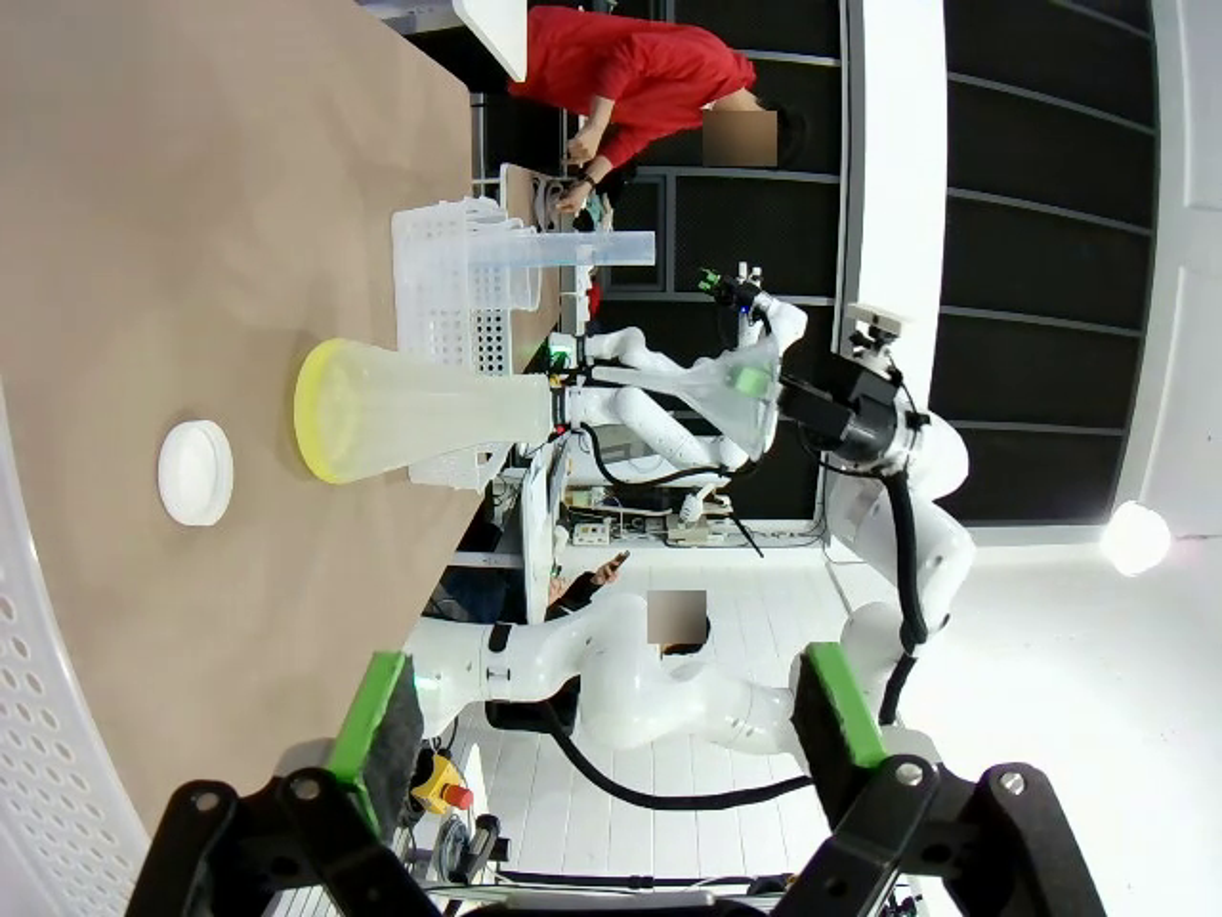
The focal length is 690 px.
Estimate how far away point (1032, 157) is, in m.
3.79
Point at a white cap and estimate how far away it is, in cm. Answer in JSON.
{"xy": [197, 459], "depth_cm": 30.7}
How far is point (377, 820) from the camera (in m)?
0.10
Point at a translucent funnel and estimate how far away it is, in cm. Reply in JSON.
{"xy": [375, 411], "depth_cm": 42.9}
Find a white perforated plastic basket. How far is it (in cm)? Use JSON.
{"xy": [69, 820], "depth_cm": 15.5}
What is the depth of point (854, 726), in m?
0.11
